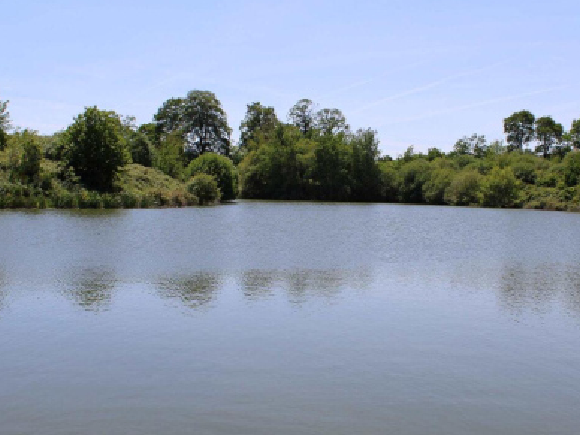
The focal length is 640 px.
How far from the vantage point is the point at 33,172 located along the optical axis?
109 ft

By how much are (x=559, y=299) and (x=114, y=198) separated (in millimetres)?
27592

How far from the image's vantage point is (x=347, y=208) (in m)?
46.7

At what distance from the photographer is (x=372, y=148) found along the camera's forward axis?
2623 inches

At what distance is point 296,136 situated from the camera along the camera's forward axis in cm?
6634

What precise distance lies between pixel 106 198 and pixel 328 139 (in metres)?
34.4

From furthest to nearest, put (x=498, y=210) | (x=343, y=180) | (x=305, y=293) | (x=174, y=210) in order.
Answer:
(x=343, y=180), (x=498, y=210), (x=174, y=210), (x=305, y=293)

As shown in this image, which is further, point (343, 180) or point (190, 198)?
point (343, 180)

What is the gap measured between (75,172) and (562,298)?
30.6 m

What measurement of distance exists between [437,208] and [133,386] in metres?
48.8

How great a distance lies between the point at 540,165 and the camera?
217 ft

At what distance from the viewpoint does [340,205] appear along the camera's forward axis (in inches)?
2043

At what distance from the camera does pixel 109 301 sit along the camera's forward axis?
32.6 ft

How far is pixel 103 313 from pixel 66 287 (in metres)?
2.21

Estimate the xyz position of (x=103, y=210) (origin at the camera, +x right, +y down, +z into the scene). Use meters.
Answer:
(-9.10, -0.36, 32.67)

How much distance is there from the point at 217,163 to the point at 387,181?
22.6 metres

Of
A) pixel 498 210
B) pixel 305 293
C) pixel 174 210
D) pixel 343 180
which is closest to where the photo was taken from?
pixel 305 293

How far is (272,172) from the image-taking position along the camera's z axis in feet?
206

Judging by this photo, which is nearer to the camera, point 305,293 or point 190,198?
point 305,293

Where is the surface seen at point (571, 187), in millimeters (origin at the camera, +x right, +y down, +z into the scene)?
(26203, -2802, 57606)

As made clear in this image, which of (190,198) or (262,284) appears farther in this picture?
(190,198)

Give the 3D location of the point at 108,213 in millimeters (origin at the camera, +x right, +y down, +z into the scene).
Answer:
(-8288, -196, 30488)

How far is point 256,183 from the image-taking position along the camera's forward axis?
208ft
